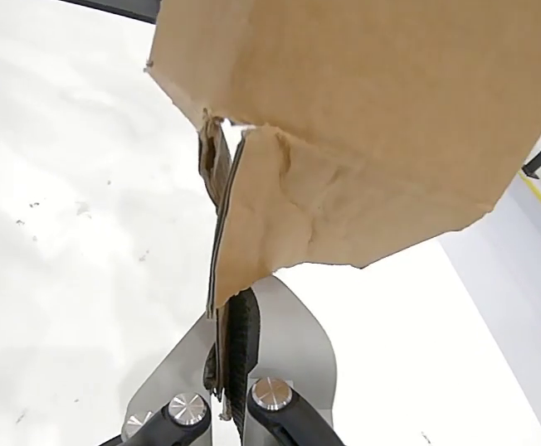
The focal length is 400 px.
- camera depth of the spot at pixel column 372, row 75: 8.3 cm
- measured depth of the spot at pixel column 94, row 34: 49.4 cm
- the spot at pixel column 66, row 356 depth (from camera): 22.9 cm
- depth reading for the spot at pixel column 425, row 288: 42.1 cm
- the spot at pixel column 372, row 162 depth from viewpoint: 9.0 cm
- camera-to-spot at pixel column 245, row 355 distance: 9.8 cm
